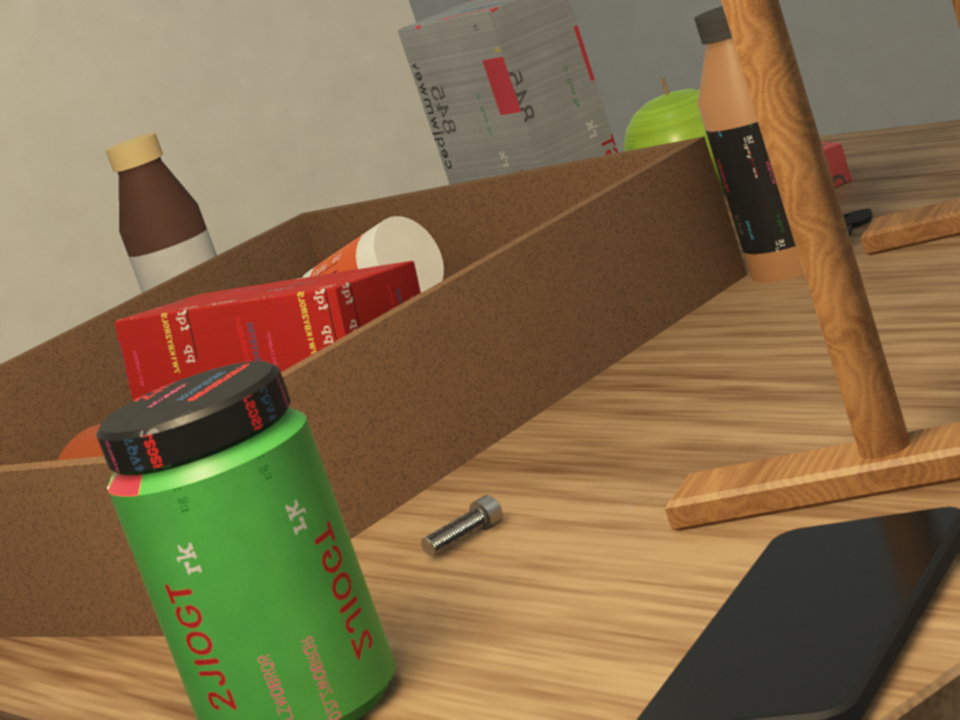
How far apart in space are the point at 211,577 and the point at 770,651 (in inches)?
7.04

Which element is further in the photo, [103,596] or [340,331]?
[340,331]

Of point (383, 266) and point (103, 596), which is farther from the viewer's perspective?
point (383, 266)

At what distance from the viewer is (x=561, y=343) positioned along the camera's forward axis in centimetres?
105.2

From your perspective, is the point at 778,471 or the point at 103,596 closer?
the point at 778,471

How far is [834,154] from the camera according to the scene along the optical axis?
50.83 inches

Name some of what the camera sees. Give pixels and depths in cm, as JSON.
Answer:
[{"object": "jar", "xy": [245, 549], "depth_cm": 71.8}, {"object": "bolt", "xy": [464, 524], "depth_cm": 88.6}]

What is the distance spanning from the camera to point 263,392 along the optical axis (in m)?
0.723

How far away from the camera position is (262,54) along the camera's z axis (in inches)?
66.76

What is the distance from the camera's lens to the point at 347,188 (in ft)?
5.705

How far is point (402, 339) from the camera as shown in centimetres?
97.6

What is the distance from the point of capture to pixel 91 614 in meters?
0.926

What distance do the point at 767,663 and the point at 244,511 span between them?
0.565ft

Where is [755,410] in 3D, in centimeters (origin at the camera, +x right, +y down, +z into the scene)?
(11.3, 2.1, 93.1)

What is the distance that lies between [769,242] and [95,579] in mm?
392

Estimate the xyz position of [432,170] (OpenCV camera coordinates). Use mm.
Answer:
(-37, -149, 1785)

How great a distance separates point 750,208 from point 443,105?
1.007 feet

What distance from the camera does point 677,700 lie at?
0.654 m
